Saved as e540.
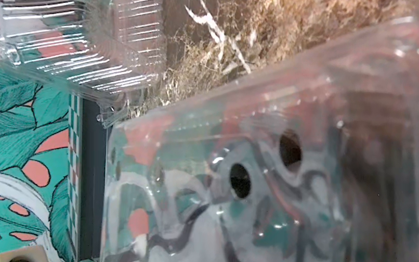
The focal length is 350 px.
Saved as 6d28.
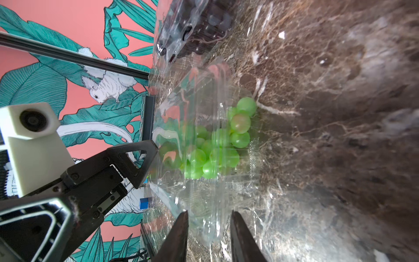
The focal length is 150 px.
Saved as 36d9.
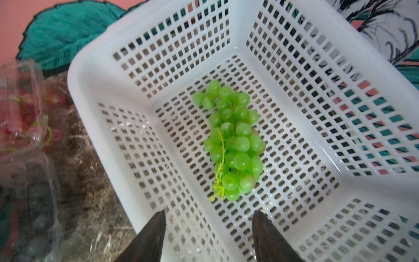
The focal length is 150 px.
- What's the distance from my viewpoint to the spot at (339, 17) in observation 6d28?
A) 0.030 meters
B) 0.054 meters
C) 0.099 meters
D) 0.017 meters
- C
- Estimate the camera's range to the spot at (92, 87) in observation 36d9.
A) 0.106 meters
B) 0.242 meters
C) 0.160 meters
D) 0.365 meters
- C
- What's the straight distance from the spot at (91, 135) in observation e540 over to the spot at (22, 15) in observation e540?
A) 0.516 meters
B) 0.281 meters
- B
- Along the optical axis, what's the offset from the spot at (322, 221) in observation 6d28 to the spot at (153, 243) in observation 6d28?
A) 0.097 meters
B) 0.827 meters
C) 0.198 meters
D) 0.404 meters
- D
